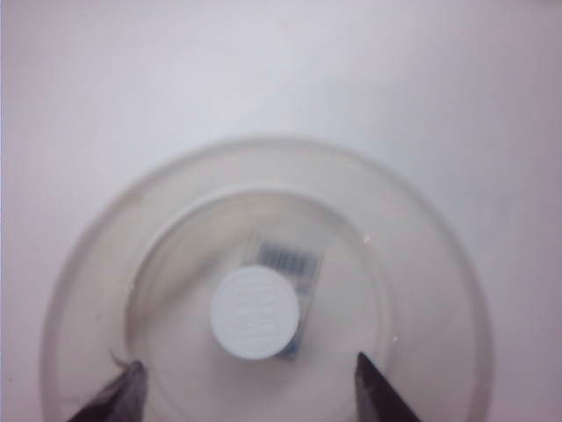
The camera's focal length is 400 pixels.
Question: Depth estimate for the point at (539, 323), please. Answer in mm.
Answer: 227 millimeters

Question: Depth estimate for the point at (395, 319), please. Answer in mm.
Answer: 216 millimeters

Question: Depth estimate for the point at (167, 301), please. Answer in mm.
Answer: 202 millimeters

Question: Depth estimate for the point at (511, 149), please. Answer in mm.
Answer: 238 millimeters

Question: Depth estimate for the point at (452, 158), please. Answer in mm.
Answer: 233 millimeters

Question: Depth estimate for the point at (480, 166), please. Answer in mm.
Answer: 234 millimeters

